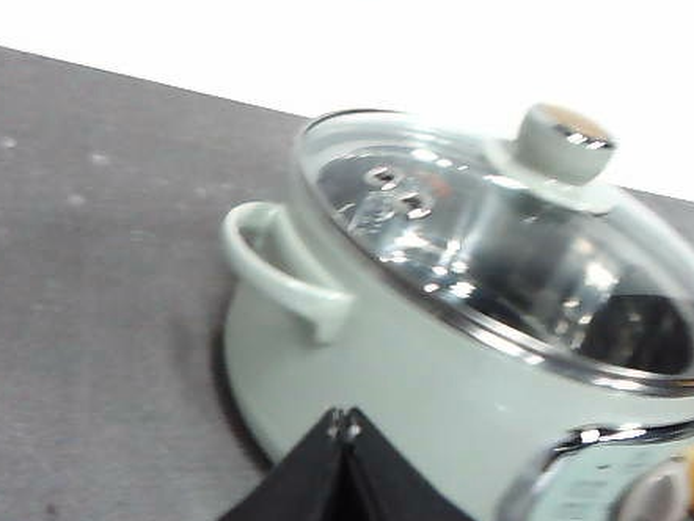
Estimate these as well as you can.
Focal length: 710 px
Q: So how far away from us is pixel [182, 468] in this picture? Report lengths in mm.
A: Pixel [182, 468] sits about 338 millimeters away.
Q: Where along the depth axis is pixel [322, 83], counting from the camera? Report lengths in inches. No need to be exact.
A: 32 inches.
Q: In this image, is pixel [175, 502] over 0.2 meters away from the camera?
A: yes
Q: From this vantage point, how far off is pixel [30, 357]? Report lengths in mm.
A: 364 millimeters.
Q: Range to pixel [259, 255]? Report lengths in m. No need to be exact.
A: I'd estimate 0.33 meters.
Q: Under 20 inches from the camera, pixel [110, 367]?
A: yes
